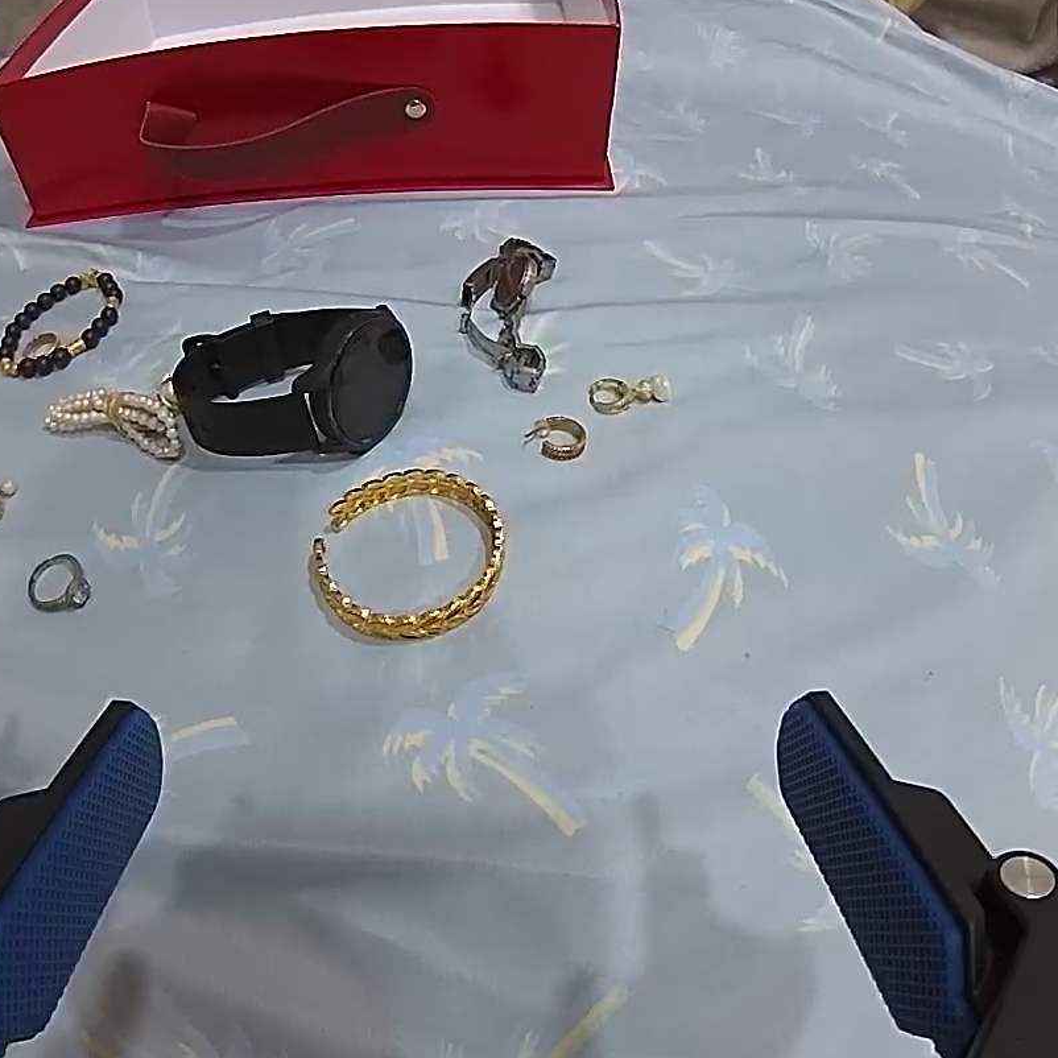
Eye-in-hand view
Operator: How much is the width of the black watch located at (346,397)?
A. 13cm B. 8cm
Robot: B.
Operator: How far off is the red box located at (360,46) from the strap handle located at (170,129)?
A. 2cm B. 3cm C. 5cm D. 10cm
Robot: D.
